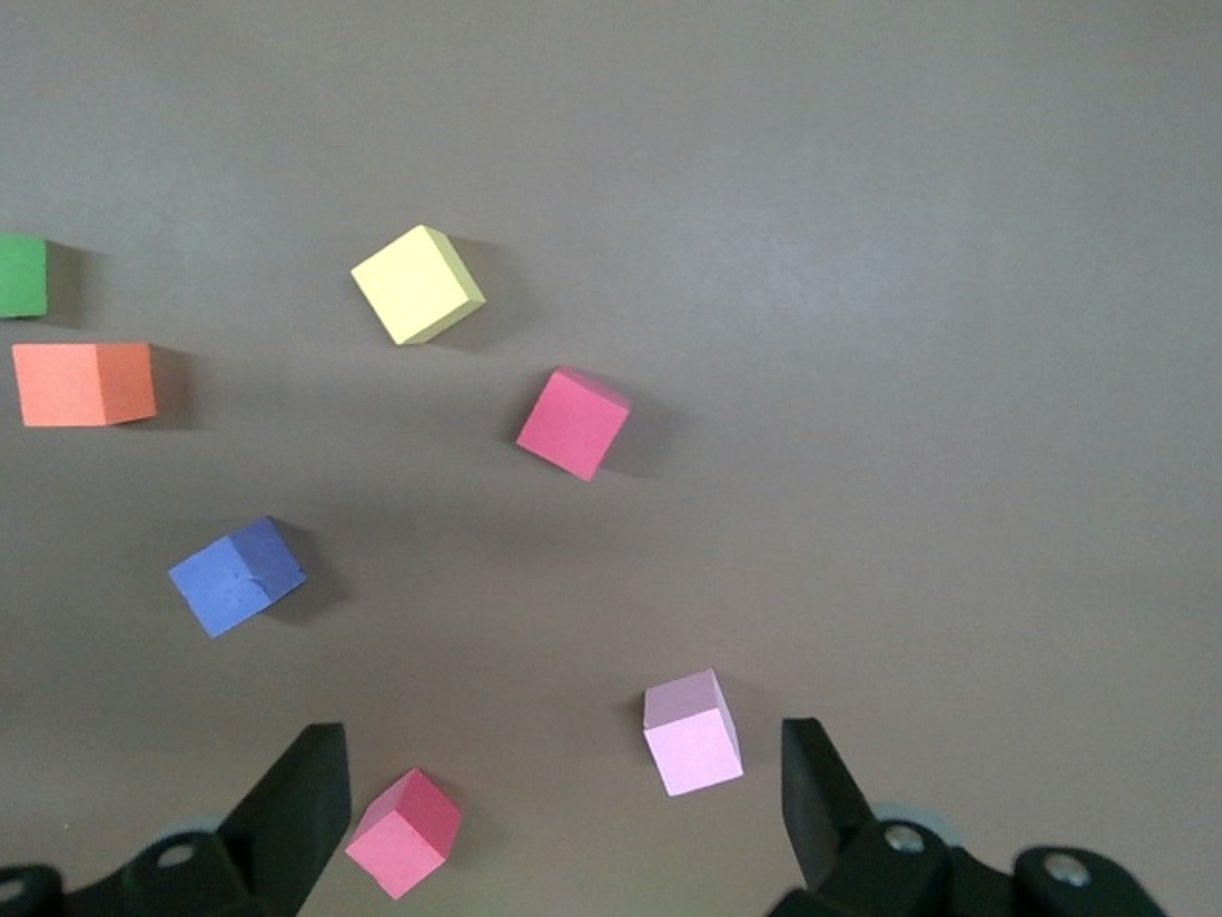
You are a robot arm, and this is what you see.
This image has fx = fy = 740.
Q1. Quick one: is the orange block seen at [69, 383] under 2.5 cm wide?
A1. no

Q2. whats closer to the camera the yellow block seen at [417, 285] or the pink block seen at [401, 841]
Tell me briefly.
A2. Closer: the yellow block

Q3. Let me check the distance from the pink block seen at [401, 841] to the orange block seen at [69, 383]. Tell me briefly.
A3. Just about 42.7 cm.

